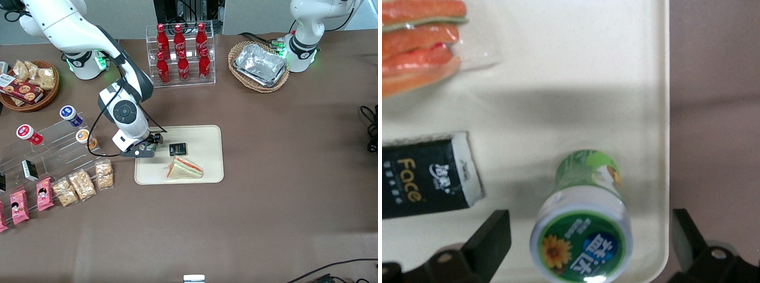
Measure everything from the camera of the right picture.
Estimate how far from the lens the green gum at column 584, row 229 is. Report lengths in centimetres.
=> 14.0
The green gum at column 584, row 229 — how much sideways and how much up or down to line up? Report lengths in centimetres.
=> 0.4 to the left, 0.2 down
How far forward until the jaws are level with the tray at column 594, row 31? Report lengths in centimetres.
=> 5.7
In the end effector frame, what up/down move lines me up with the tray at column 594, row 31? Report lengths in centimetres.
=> 10.9 up
